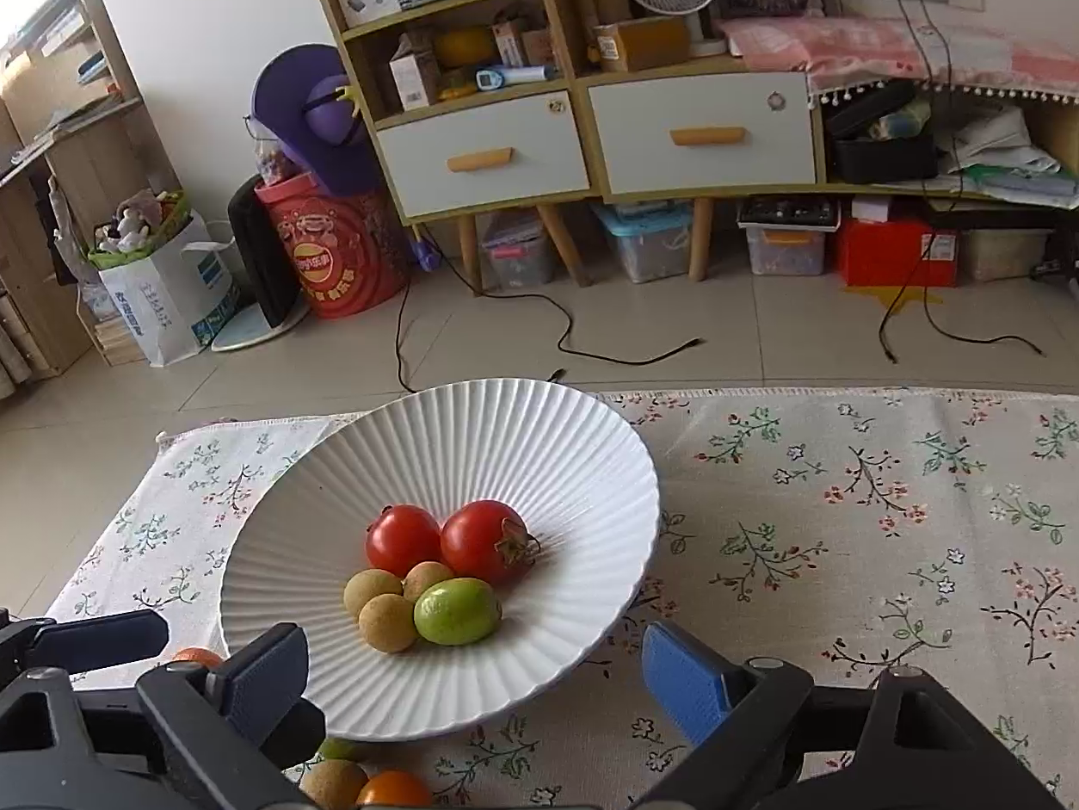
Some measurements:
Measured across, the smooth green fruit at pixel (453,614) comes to 1.4 inches.
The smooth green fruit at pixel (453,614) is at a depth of 9.6 inches.
